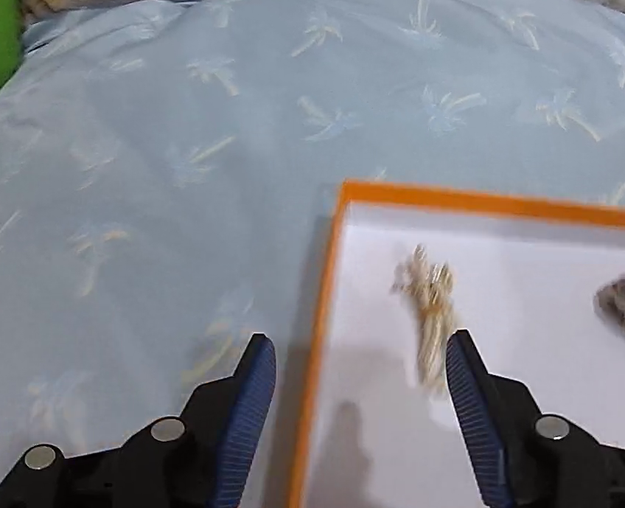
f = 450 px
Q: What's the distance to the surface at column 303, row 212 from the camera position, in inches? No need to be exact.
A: 10 inches
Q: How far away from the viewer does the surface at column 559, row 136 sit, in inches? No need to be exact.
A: 11 inches
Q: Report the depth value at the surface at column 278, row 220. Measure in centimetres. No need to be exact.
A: 25 centimetres
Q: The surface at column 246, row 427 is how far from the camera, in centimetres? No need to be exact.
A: 10 centimetres
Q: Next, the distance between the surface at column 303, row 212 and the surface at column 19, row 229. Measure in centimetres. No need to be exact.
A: 18 centimetres
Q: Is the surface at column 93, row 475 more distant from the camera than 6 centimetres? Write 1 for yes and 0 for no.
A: 1
